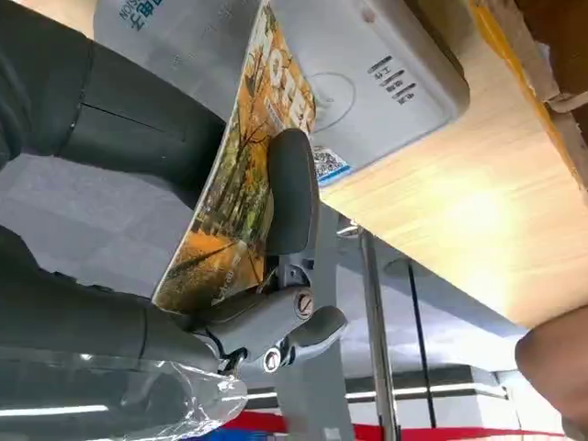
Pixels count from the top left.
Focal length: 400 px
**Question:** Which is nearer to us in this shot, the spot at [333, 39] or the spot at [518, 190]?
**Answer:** The spot at [333, 39].

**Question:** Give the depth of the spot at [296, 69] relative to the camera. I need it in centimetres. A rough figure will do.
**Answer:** 14 centimeters.

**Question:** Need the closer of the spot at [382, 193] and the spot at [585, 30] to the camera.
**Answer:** The spot at [585, 30].

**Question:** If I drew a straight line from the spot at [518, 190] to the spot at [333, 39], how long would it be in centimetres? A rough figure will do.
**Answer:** 19 centimeters.

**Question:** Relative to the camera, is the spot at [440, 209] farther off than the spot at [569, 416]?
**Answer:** No.

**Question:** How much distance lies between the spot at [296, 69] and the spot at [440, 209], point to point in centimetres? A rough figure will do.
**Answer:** 18 centimeters.

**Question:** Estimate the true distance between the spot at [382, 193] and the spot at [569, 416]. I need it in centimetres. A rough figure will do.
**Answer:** 56 centimeters.

